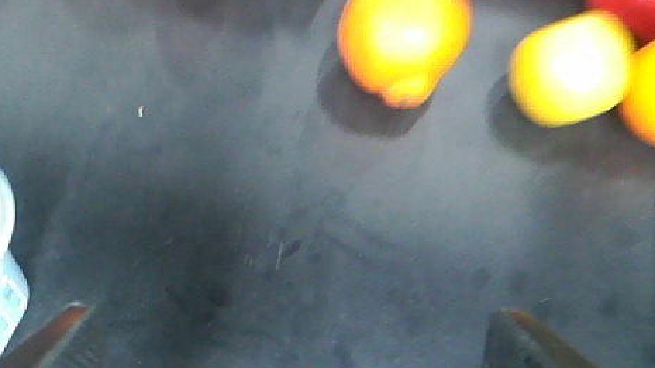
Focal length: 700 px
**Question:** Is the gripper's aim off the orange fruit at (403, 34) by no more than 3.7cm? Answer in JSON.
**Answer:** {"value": false}

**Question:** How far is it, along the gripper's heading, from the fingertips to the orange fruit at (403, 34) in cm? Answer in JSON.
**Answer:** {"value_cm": 38.8}

